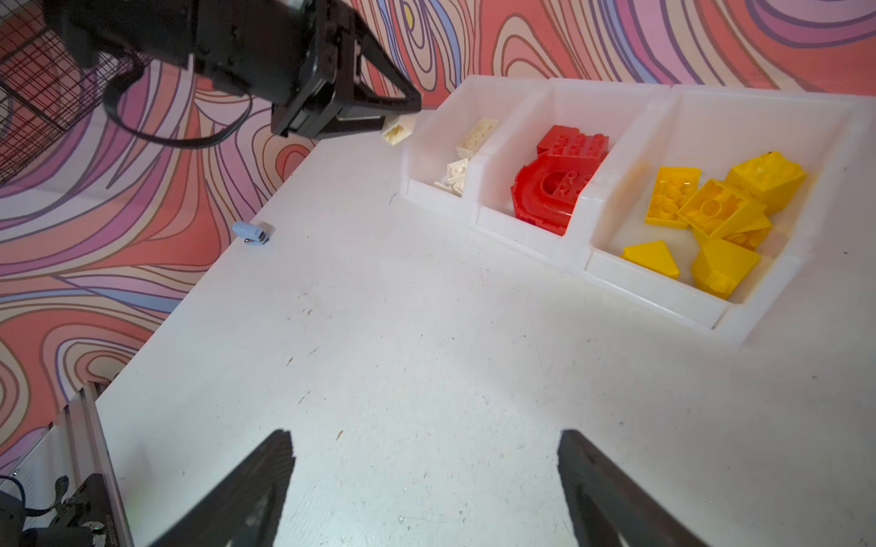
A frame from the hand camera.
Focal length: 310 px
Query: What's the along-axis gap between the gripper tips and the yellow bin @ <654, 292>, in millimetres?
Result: approximately 144 millimetres
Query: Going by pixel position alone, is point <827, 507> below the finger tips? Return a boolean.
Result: true
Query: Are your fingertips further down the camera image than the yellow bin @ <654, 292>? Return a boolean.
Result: true
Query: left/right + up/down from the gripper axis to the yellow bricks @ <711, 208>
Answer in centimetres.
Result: right by 22.7 centimetres, then up by 2.2 centimetres
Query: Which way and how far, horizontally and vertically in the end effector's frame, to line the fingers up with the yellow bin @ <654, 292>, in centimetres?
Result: right by 17.7 centimetres, then down by 3.0 centimetres
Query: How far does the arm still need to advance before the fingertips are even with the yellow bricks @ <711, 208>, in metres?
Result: approximately 0.177 metres
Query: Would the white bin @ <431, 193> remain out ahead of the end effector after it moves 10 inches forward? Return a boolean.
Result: true
